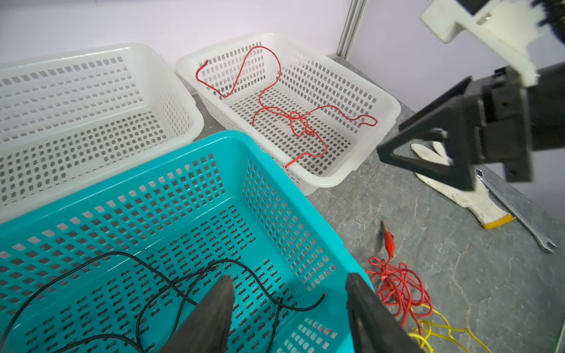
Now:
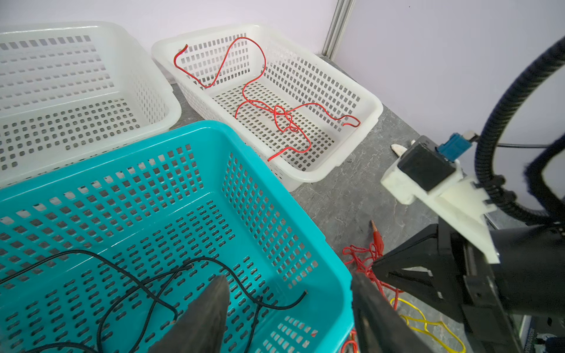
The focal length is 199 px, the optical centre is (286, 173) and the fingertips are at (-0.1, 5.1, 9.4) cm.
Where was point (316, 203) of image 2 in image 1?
[333, 206]
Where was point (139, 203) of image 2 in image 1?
[168, 209]
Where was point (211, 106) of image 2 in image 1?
[229, 116]
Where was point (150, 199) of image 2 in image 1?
[178, 205]
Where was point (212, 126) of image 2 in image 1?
[232, 136]
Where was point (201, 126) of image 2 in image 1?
[222, 136]
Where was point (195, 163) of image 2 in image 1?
[217, 171]
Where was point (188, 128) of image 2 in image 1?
[211, 138]
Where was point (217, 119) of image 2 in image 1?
[236, 128]
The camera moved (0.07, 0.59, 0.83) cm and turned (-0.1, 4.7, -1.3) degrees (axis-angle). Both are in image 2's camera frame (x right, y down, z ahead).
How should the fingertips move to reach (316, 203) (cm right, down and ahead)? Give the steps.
Match in image 1: (333, 206)
Lens distortion: small
Without the rotation = (333, 206) rotated by (0.1, -4.7, 1.3) degrees = (315, 206)
Parallax in y = 206 - 203 = 3 px, too small to triangulate
Depth by eye ~ 34.9 cm
Right of the camera ~ 5.3 cm
Down from the camera ~ 4.9 cm
Offset = (right, down, depth) - fingertips = (5.3, 4.9, 34.9) - (-0.1, 5.1, 9.4) = (5.4, -0.2, 25.5) cm
If I closed now, would that point be between the fingertips? no
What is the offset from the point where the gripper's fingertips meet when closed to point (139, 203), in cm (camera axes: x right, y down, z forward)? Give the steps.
Match in image 1: (168, 209)
Lens distortion: small
Without the rotation = (168, 209) rotated by (0.1, -4.7, 1.3) degrees = (144, 208)
Parallax in x = 144 - 139 = 5 px, too small to triangulate
Depth by eye ~ 24.5 cm
Right of the camera ~ -18.2 cm
Down from the camera ~ 3.5 cm
Offset = (right, down, depth) - fingertips = (-18.2, 3.5, 24.5) - (-0.1, 5.1, 9.4) = (-18.1, -1.6, 15.1) cm
If I closed now, would that point be between the fingertips? no
